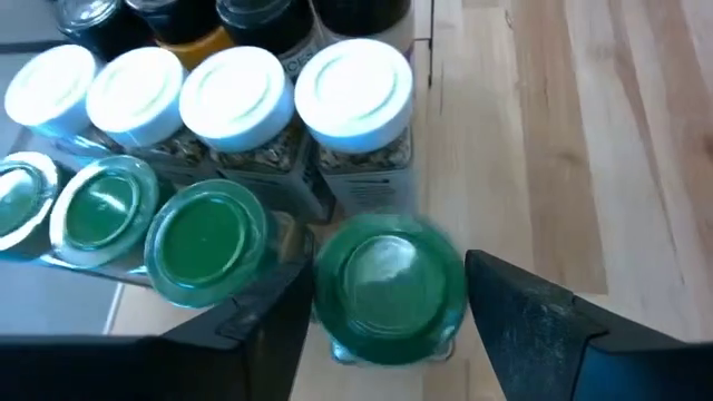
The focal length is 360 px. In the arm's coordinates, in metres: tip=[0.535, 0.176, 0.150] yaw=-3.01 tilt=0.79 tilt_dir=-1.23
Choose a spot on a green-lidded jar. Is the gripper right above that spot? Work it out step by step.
Green-lidded jar: at (390, 280)
Where the gripper would land: (392, 266)
Error right in the image ~ 0.000 m
Error up in the image ~ -0.006 m
Image right, in the arm's axes = (cos(yaw), sin(yaw)) = (cos(-3.01), sin(-3.01)) = (-0.991, -0.131)
Image up, in the arm's axes = (-sin(yaw), cos(yaw)) = (0.131, -0.991)
Move = error right * image right + error up * image up = 0.000 * (-0.991, -0.131) + (-0.006) * (0.131, -0.991) = (-0.001, 0.006) m
Goal = tip + move = (0.535, 0.176) + (-0.001, 0.006) = (0.534, 0.182) m
Length of the move = sqrt((-0.001)**2 + 0.006**2) = 0.006 m
Lined up (within 0.02 m)? 0.006 < 0.02, so yes
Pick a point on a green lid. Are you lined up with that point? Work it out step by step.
Green lid: at (212, 232)
Where the gripper would land: (392, 266)
Error right in the image ~ -0.059 m
Error up in the image ~ 0.013 m
Image right, in the arm's axes = (cos(yaw), sin(yaw)) = (cos(-3.01), sin(-3.01)) = (-0.991, -0.131)
Image up, in the arm's axes = (-sin(yaw), cos(yaw)) = (0.131, -0.991)
Move = error right * image right + error up * image up = -0.059 * (-0.991, -0.131) + 0.013 * (0.131, -0.991) = (0.060, -0.005) m
Goal = tip + move = (0.535, 0.176) + (0.060, -0.005) = (0.595, 0.171) m
Length of the move = sqrt(0.060**2 + (-0.005)**2) = 0.060 m
Lined up (within 0.02 m)? 0.060 >= 0.02, so no
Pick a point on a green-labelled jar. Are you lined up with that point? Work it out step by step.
Green-labelled jar: at (115, 194)
Where the gripper would land: (392, 266)
Error right in the image ~ -0.102 m
Error up in the image ~ 0.031 m
Image right, in the arm's axes = (cos(yaw), sin(yaw)) = (cos(-3.01), sin(-3.01)) = (-0.991, -0.131)
Image up, in the arm's axes = (-sin(yaw), cos(yaw)) = (0.131, -0.991)
Move = error right * image right + error up * image up = -0.102 * (-0.991, -0.131) + 0.031 * (0.131, -0.991) = (0.105, -0.017) m
Goal = tip + move = (0.535, 0.176) + (0.105, -0.017) = (0.640, 0.159) m
Length of the move = sqrt(0.105**2 + (-0.017)**2) = 0.106 m
Lined up (within 0.02 m)? 0.106 >= 0.02, so no
